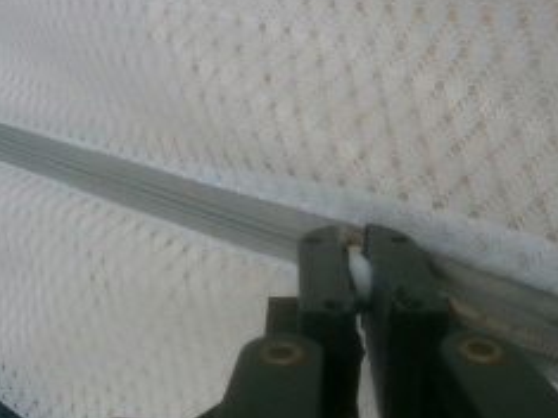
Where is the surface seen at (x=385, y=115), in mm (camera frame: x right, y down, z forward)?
(30, -26, 146)

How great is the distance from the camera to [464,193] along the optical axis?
127 millimetres

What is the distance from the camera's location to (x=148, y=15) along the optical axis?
0.189 m

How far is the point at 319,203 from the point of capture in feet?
0.489

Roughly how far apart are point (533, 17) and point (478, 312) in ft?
0.247

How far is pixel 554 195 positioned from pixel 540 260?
0.057ft

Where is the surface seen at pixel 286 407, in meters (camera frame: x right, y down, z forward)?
(0.001, 0.023, 0.060)

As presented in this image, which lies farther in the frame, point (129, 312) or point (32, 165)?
point (32, 165)

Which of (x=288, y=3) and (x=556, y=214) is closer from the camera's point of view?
(x=556, y=214)

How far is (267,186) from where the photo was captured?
0.164m

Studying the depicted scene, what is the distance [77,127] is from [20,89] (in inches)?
1.70

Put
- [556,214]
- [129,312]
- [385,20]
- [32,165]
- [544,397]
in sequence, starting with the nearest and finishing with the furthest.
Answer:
[544,397] → [556,214] → [385,20] → [129,312] → [32,165]

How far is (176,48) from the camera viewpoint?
18.1 centimetres

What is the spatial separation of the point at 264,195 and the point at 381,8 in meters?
0.065

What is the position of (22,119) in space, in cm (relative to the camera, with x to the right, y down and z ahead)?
(-11.1, -3.8, 23.1)

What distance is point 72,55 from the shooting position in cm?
21.4

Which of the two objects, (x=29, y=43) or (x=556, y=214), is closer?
(x=556, y=214)

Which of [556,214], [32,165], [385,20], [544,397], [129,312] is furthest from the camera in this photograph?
[32,165]

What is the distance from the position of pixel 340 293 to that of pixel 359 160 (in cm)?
6.5

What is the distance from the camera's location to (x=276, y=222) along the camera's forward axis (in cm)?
16.0

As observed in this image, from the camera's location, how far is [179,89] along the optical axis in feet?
0.588

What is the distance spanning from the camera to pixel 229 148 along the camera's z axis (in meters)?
0.170

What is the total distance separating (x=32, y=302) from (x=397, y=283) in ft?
0.568
